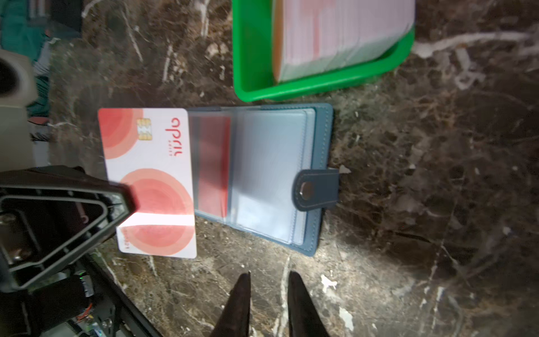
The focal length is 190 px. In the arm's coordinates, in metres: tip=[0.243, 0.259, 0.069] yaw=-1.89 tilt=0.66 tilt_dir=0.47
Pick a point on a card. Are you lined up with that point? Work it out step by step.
Card: pixel (151, 175)
Going straight down, the gripper lands at: (302, 244)
Gap right in the picture ≈ -0.059 m
Gap up in the picture ≈ 0.049 m
Picture right, in the arm's axes = (cos(yaw), sin(yaw)) = (cos(-1.89), sin(-1.89)) = (-0.314, -0.949)
Picture up, in the arm's axes = (-sin(yaw), cos(yaw)) = (0.949, -0.314)
Move = gap right × picture right + gap up × picture up = -0.059 × (-0.314, -0.949) + 0.049 × (0.949, -0.314) = (0.065, 0.041) m
New position = tip + move = (0.243, 0.259) + (0.065, 0.041) = (0.308, 0.300) m
Distance to move = √(0.065² + 0.041²) = 0.077 m
Lined up (within 0.02 m)? 0.077 ≥ 0.02, so no
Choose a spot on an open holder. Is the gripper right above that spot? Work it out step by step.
Open holder: pixel (268, 175)
Going straight down, the gripper lands at: (302, 244)
Gap right in the picture ≈ -0.030 m
Gap up in the picture ≈ 0.048 m
Picture right, in the arm's axes = (cos(yaw), sin(yaw)) = (cos(-1.89), sin(-1.89)) = (-0.314, -0.949)
Picture up, in the arm's axes = (-sin(yaw), cos(yaw)) = (0.949, -0.314)
Move = gap right × picture right + gap up × picture up = -0.030 × (-0.314, -0.949) + 0.048 × (0.949, -0.314) = (0.055, 0.013) m
New position = tip + move = (0.243, 0.259) + (0.055, 0.013) = (0.298, 0.272) m
Distance to move = √(0.055² + 0.013²) = 0.057 m
Lined up (within 0.02 m)? 0.057 ≥ 0.02, so no
